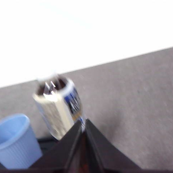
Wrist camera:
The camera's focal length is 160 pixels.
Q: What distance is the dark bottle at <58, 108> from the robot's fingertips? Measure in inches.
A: Around 3.6in.
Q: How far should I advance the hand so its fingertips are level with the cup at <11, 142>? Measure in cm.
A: Around 10.4cm.
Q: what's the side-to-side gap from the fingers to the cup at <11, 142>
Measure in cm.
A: Left 11.3cm.
